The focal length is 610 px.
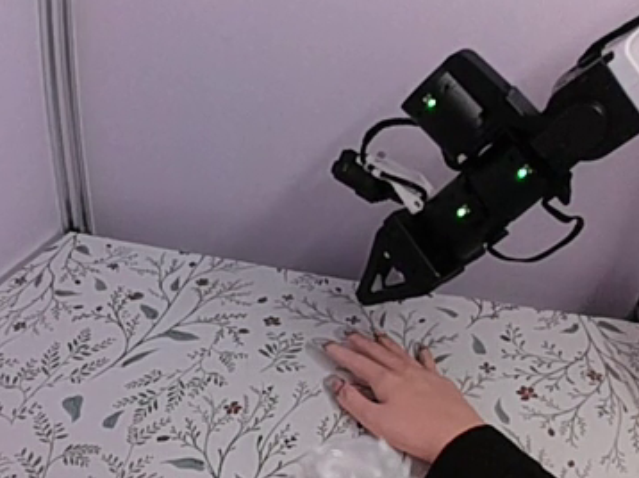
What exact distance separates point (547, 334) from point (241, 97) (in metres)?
0.422

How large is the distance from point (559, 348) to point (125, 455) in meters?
0.405

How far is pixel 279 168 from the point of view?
70.8 centimetres

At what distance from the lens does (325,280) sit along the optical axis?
66.0cm

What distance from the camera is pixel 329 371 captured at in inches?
20.55

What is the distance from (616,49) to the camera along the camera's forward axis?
1.169 feet

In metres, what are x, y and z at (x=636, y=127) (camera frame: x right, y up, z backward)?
(0.211, 0.074, -0.364)

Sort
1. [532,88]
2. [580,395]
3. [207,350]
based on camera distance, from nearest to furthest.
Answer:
1. [580,395]
2. [207,350]
3. [532,88]

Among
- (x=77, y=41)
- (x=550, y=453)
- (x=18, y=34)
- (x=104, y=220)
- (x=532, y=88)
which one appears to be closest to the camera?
(x=550, y=453)

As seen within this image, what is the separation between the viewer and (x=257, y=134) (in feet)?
2.285

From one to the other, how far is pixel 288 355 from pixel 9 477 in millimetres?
264

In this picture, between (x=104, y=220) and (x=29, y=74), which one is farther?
(x=104, y=220)

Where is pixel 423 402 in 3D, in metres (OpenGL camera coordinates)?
(0.078, -0.124, -0.445)

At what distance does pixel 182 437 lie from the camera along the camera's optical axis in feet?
1.453

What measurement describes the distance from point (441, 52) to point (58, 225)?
1.766ft

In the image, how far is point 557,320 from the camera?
0.600 meters

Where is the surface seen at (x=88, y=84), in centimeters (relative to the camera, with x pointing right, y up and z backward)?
(-29.5, 19.5, -72.1)

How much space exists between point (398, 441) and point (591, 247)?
367mm

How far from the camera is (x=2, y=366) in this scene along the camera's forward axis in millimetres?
502

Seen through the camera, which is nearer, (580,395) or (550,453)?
(550,453)

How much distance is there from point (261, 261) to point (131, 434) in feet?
1.168

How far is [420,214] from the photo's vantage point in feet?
1.553
